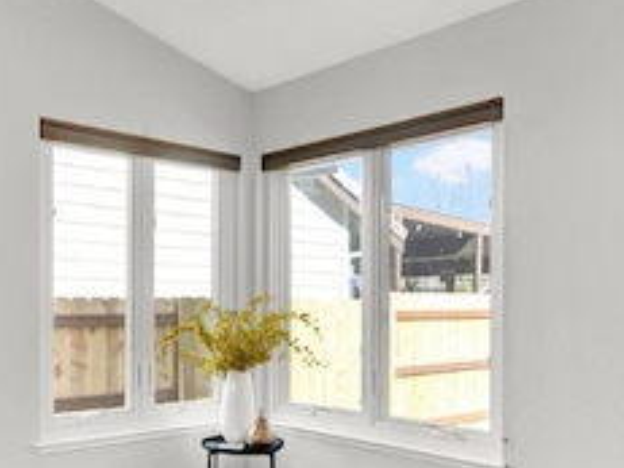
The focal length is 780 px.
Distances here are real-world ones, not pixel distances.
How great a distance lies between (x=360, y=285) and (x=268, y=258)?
2.04 ft

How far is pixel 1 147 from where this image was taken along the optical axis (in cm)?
335

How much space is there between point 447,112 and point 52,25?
1826 mm

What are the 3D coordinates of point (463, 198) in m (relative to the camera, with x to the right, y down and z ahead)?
(0.65, -0.14, 3.50)

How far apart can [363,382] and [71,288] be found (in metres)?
1.49

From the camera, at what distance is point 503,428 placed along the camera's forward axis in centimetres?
317

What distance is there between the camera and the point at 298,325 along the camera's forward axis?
13.6ft

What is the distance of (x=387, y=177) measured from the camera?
3856mm

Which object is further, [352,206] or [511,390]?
[352,206]

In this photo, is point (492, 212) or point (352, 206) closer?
point (492, 212)

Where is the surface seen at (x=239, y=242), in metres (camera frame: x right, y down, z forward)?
(-0.42, 0.06, 4.30)

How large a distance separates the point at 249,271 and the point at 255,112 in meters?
0.90

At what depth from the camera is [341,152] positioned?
3948 mm

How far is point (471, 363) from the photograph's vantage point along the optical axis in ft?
11.1

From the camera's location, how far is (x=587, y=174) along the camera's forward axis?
3.00 meters

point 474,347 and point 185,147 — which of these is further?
point 185,147

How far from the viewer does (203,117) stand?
13.7 feet

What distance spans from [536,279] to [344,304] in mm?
1153

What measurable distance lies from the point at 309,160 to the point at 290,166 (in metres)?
0.14

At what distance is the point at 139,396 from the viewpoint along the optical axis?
152 inches

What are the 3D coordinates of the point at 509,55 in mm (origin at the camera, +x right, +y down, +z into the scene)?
(773, -700, 3276)
